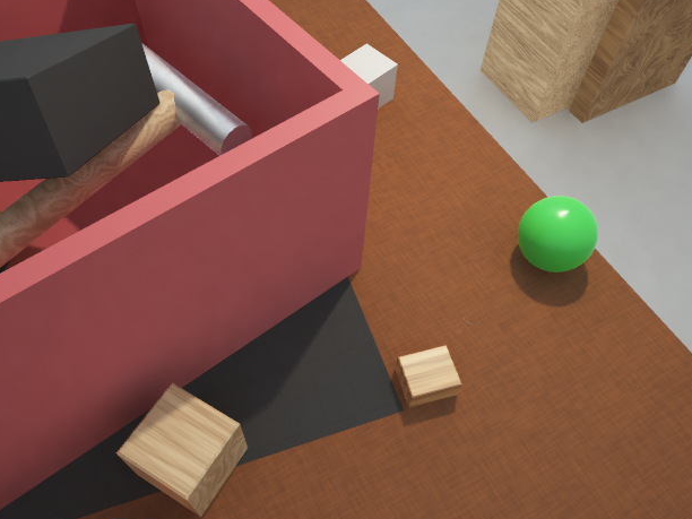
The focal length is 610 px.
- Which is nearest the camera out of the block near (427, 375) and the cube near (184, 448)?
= cube
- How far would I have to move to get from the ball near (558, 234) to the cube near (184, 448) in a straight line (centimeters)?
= 29
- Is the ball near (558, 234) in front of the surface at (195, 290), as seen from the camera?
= no
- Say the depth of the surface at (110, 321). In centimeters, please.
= 31
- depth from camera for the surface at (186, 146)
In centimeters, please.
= 53
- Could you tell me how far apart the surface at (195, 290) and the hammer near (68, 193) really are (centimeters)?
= 11
